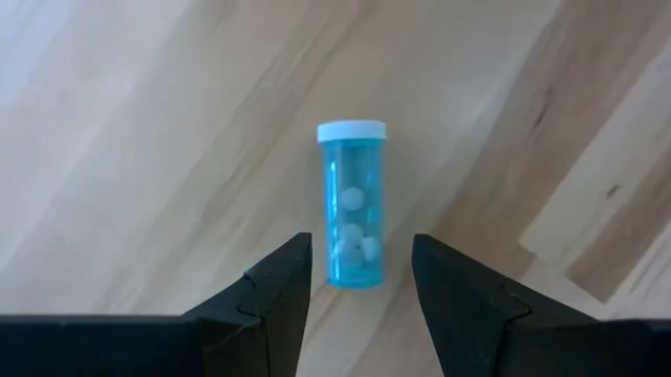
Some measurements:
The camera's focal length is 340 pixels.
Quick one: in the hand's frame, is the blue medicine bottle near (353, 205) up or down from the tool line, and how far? Up 0.2 inches.
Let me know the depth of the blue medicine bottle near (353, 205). 5.1 inches.
